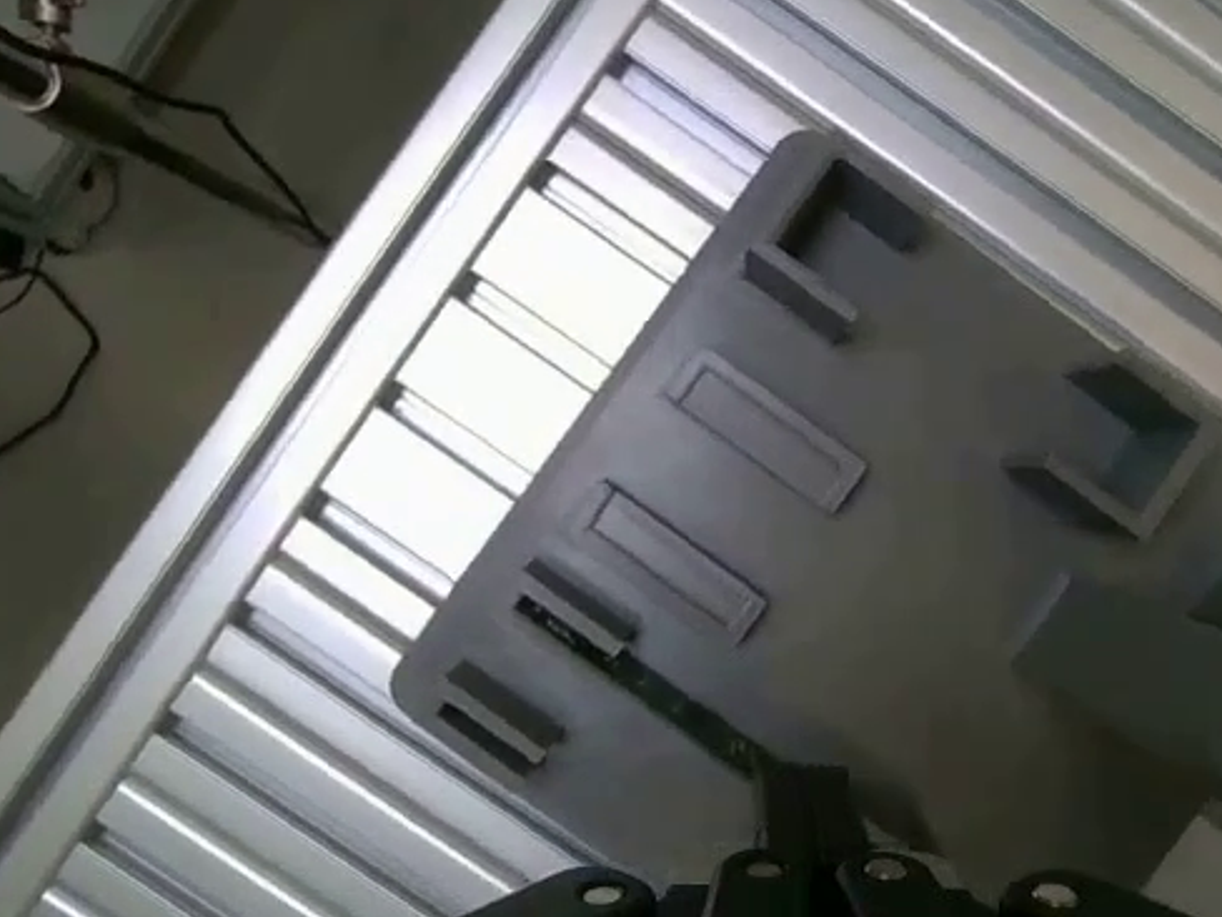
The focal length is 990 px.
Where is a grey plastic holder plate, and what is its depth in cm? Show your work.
Pixel: (855, 454)
Endpoints: (593, 403), (1181, 833)
Apparent size = √((1181 - 593)² + (833 - 403)²) = 728 px
True size ≈ 21.6 cm
Depth = focal length × true size / apparent size = 990 × 21.6 / 728 = 29.4 cm
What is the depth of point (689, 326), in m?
0.284
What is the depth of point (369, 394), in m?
0.293
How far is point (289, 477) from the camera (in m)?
0.293
